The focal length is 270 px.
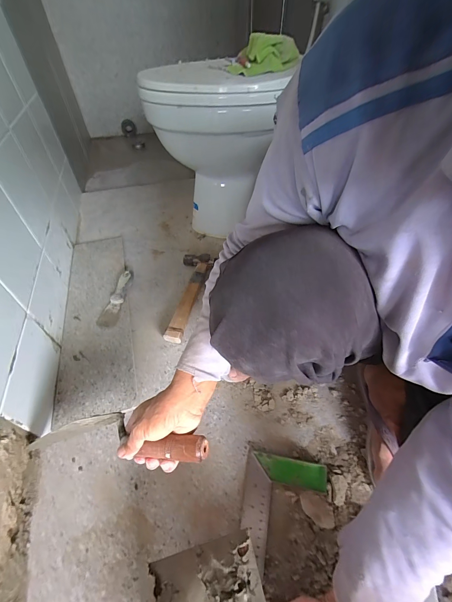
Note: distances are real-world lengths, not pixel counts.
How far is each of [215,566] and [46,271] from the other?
0.633m

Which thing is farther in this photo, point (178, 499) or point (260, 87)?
point (260, 87)

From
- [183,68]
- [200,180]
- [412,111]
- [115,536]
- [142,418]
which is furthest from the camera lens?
[200,180]

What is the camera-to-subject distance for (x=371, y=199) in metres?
0.194

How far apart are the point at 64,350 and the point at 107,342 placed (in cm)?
9.0

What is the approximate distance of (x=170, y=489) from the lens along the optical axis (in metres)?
0.434

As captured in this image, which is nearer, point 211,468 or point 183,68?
point 211,468

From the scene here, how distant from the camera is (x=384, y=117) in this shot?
161mm

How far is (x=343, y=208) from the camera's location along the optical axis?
0.211 metres

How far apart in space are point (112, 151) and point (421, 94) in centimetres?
151.8

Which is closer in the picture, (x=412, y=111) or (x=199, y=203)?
(x=412, y=111)

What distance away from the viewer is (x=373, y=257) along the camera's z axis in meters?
0.220

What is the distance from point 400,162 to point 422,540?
0.344 m

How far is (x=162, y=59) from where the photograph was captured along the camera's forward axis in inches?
57.68

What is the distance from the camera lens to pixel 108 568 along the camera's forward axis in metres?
0.378

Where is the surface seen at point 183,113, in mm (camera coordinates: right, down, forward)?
(-92, -408, 576)

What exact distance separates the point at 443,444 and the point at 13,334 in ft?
2.208

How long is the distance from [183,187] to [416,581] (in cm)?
122.0

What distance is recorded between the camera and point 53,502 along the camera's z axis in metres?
0.427

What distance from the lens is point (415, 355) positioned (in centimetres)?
25.0

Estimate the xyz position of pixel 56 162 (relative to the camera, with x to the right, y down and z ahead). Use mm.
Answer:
(-531, -438, 845)

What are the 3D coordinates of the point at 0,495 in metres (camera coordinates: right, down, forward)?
(-0.316, 0.272, 0.381)

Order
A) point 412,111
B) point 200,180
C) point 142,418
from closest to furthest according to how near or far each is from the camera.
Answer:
point 412,111 → point 142,418 → point 200,180
